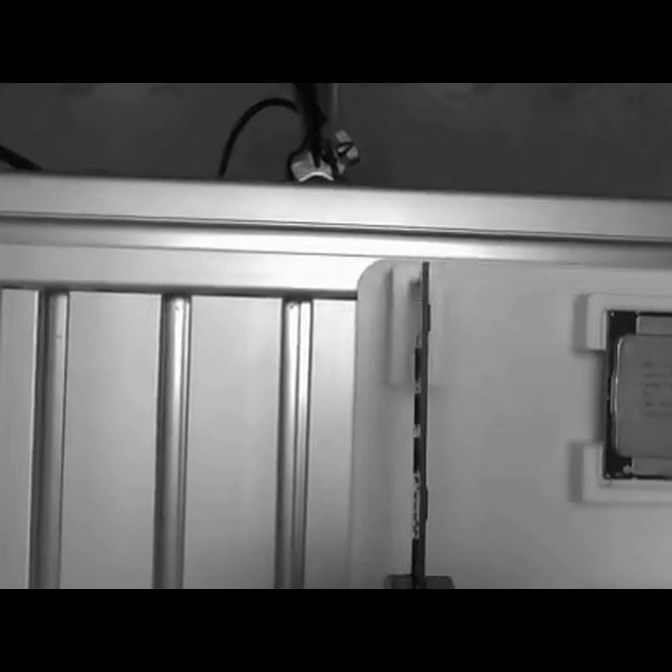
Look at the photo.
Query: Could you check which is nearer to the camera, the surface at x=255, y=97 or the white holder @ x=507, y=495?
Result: Closer: the white holder @ x=507, y=495
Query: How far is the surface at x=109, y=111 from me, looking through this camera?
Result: Close to 1109 mm.
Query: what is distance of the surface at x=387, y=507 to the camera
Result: Close to 206 mm.
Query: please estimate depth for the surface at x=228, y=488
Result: Its depth is about 215 mm.
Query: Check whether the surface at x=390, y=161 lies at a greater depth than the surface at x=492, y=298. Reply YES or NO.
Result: YES
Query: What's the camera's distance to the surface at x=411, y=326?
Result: Looks like 188 mm.
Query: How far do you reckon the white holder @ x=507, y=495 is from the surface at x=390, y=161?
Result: Best guess: 951 mm.
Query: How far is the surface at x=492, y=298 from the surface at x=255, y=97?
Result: Estimated: 997 mm.
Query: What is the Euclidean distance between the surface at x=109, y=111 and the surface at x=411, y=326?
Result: Somewhere around 1070 mm.
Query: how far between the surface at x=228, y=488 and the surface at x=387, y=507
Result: Somewhere around 52 mm.
